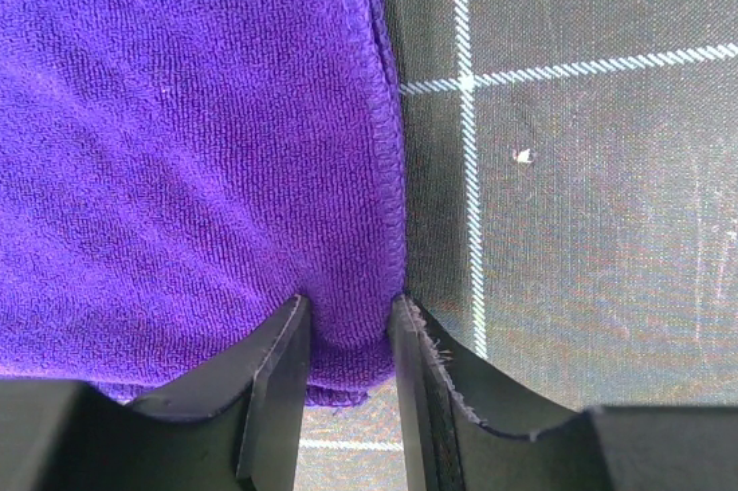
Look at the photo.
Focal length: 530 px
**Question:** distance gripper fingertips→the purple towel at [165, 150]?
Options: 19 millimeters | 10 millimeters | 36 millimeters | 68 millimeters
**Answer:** 68 millimeters

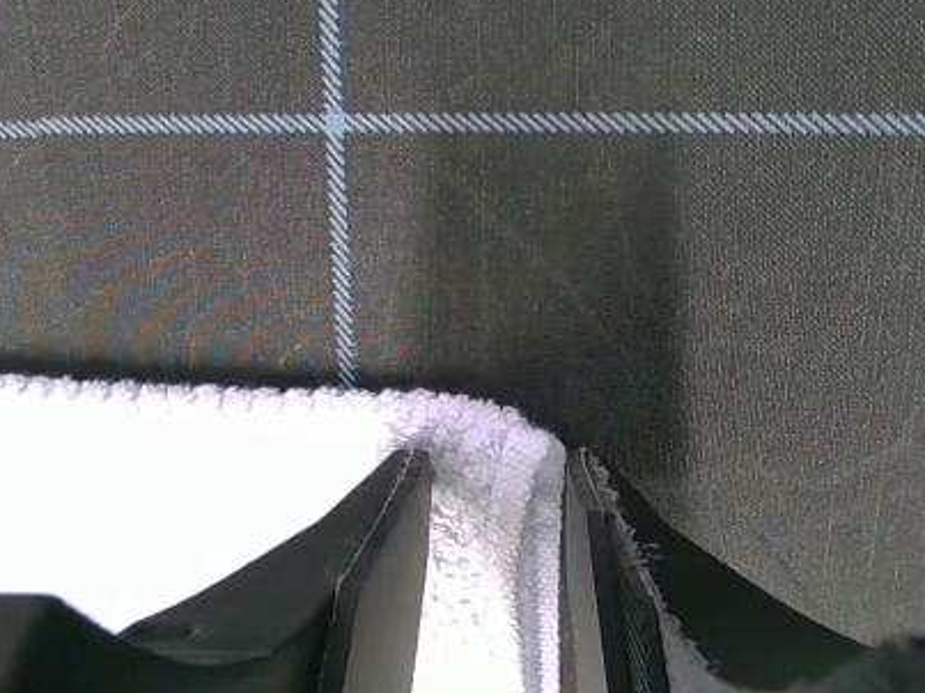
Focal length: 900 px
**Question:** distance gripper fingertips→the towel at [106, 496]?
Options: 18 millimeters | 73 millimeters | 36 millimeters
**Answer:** 73 millimeters

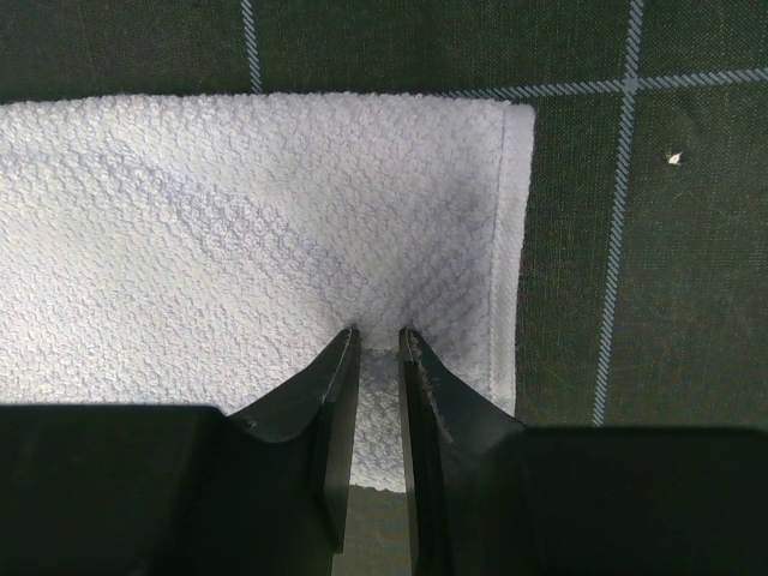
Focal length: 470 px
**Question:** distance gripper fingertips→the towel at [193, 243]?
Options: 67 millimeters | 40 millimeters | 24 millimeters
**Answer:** 67 millimeters

